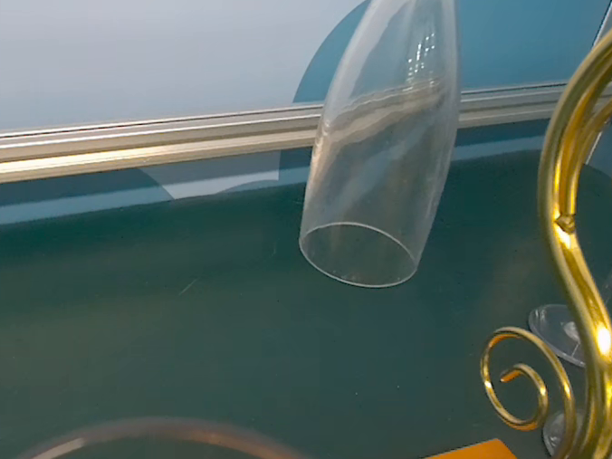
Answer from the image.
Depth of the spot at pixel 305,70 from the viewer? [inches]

23 inches

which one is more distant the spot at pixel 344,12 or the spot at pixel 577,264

the spot at pixel 344,12

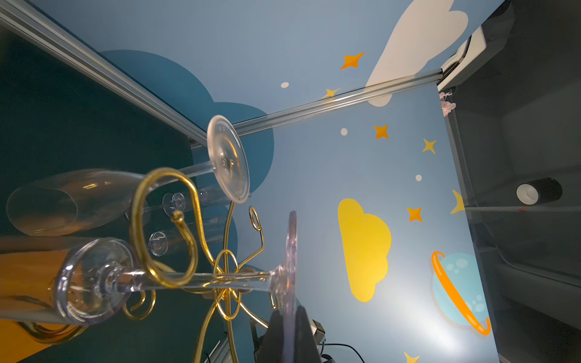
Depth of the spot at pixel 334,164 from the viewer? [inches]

29 inches

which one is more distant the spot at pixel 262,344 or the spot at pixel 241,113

the spot at pixel 241,113

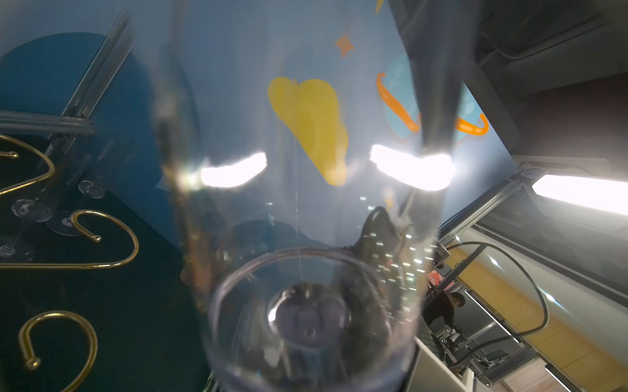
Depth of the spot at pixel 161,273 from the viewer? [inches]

23 inches

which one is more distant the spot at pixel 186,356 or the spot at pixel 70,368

the spot at pixel 186,356

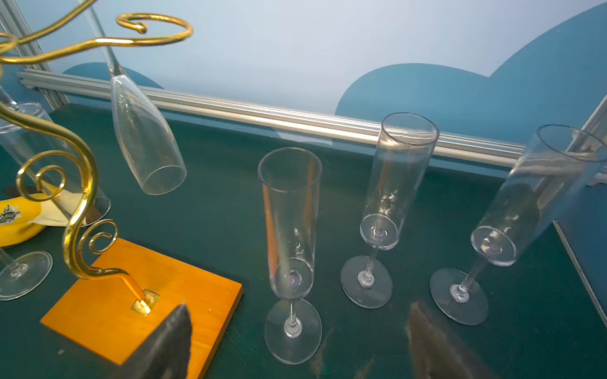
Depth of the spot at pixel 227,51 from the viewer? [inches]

21 inches

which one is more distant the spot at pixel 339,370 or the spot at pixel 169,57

the spot at pixel 169,57

